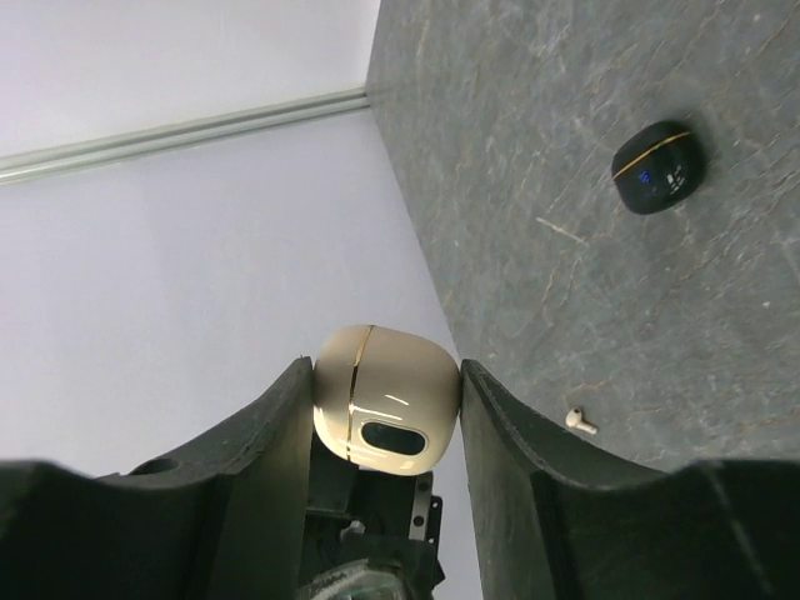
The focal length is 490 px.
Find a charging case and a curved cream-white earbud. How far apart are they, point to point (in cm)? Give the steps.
Charging case: at (388, 386), depth: about 13.7 cm
Curved cream-white earbud: at (576, 421), depth: about 44.7 cm
Gap in the image plane: about 18.9 cm
Depth gap = 44.7 - 13.7 = 31.0 cm
Distance = sqrt(gap in the image plane^2 + depth gap^2) = sqrt(18.9^2 + 31.0^2) = 36.3 cm
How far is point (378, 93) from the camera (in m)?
0.748
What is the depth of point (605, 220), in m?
0.344
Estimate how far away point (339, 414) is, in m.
0.142
